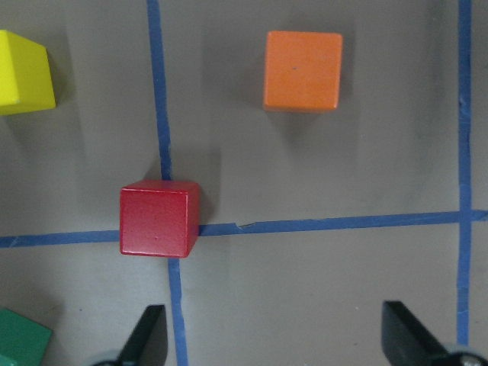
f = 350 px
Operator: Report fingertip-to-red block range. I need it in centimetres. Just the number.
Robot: 12.0
